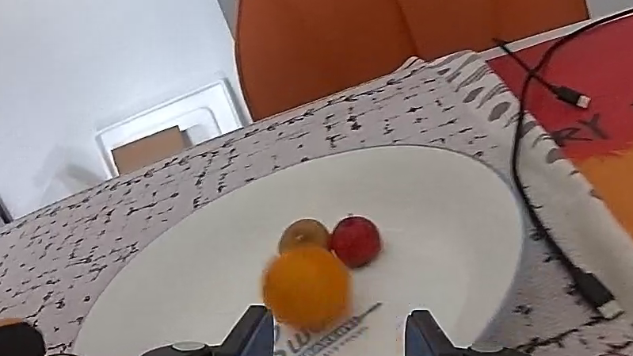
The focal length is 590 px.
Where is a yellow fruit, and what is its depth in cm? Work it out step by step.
Position in the image: (304, 284)
Opposite edges: (262, 288), (348, 288)
Size in pixels = 348 - 262 = 86 px
True size ≈ 3.7 cm
Distance from the camera = focal length * true size / size in pixels = 590 * 3.7 / 86 = 25.4 cm
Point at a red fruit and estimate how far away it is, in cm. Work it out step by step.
Position in the image: (357, 241)
Opposite edges: (338, 222), (373, 258)
Size in pixels = sqrt((373 - 338)^2 + (258 - 222)^2) = 50 px
True size ≈ 2.4 cm
Distance from the camera = focal length * true size / size in pixels = 590 * 2.4 / 50 = 28.3 cm
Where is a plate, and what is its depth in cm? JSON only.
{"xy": [449, 219], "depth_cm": 26.7}
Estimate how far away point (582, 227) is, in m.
0.245
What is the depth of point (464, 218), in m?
0.257
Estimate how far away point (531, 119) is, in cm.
34.6
